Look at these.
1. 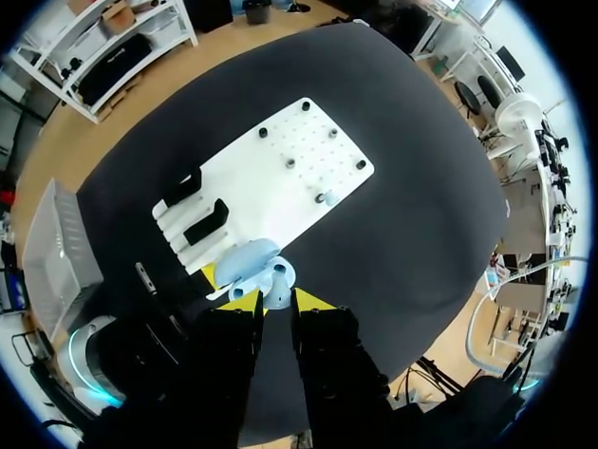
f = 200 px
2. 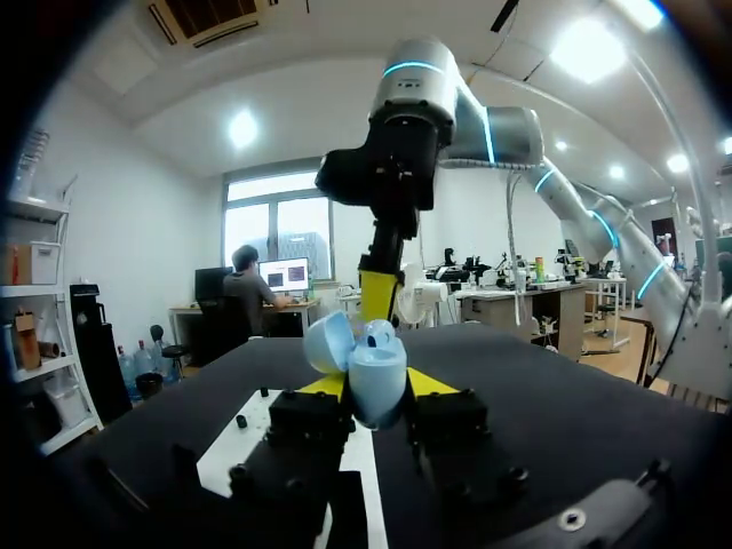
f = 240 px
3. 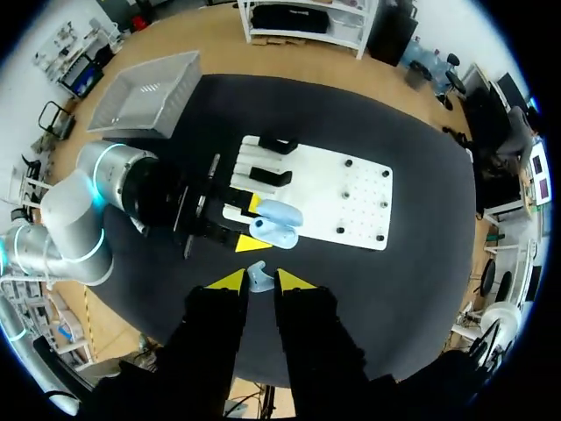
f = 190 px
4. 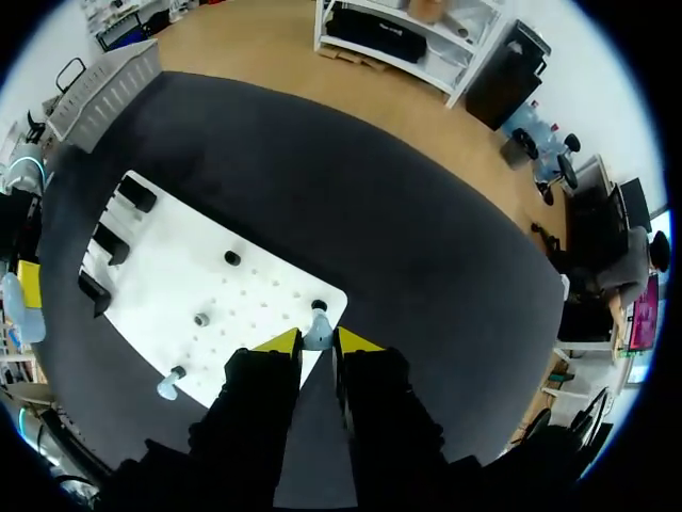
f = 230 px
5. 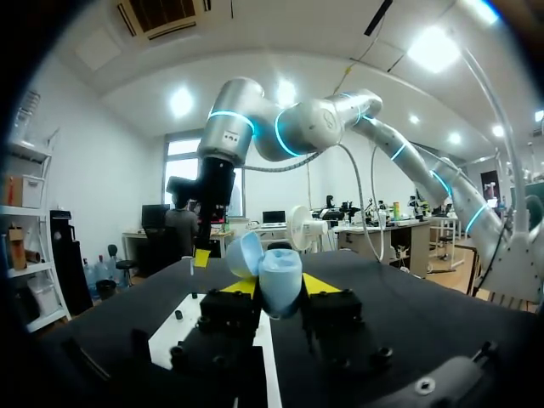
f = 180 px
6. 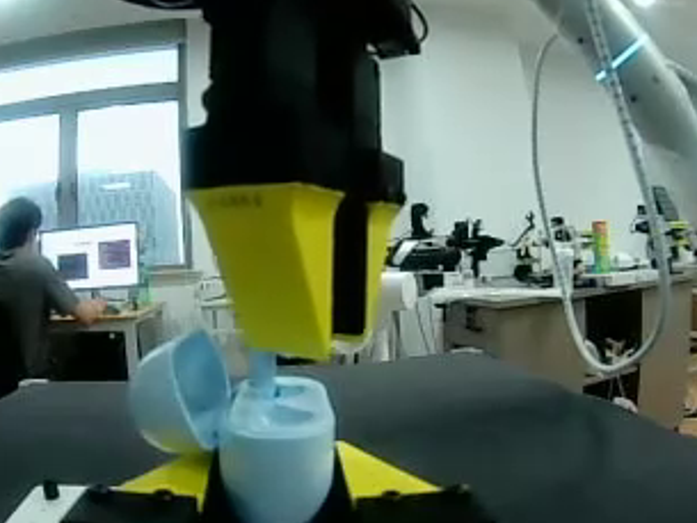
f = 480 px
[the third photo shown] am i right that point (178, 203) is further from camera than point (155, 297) No
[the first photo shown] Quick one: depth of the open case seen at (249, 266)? About 125 millimetres.
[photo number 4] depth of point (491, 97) Looks like 1056 millimetres.
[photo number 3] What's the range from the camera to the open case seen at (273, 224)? About 185 millimetres.
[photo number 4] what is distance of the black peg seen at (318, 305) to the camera Its depth is about 176 millimetres.
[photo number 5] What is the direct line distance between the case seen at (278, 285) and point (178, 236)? About 1676 millimetres apart.
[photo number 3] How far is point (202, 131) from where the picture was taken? 349 millimetres, roughly.
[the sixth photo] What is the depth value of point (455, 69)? 2907 millimetres or so.
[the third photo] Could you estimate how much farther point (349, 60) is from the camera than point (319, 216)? Depth difference is 938 millimetres.
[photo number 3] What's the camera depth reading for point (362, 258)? It's roughly 286 millimetres from the lens.
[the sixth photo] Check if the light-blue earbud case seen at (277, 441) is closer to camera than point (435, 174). Yes
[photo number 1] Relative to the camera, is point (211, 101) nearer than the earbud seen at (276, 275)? No
